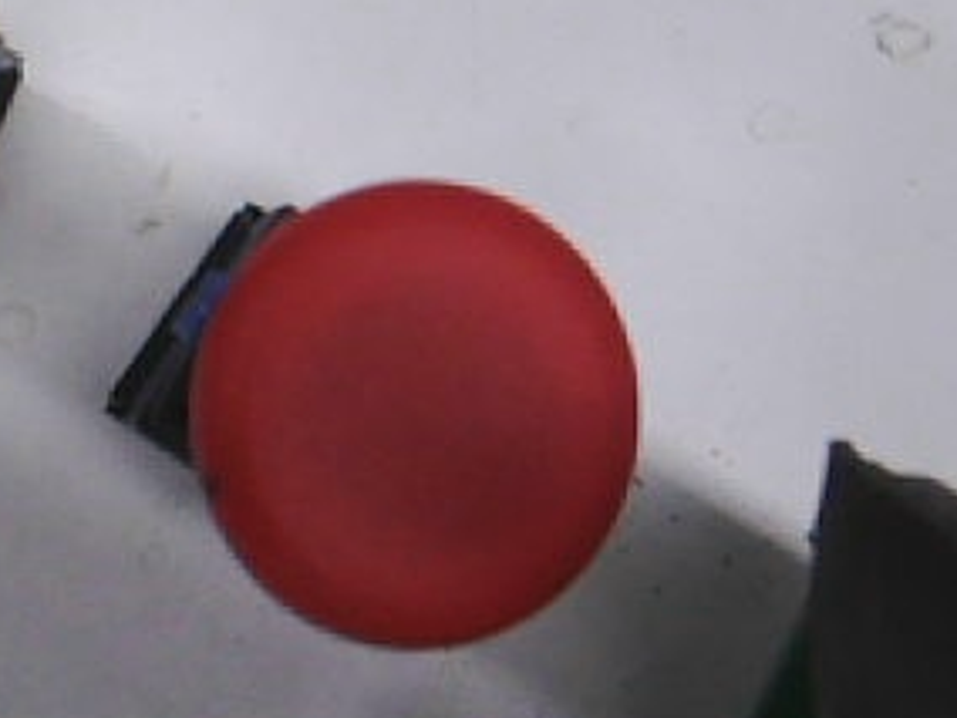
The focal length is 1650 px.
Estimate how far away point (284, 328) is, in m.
0.136
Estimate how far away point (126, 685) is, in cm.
20.3
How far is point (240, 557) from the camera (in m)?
0.136
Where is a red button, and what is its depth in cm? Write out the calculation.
Position in the image: (416, 382)
Edges: (414, 183), (414, 645)
Size in the image = 645 - 183 = 462 px
Real size ≈ 3.8 cm
Distance from the camera = focal length · real size / size in the image = 1650 · 3.8 / 462 = 13.6 cm
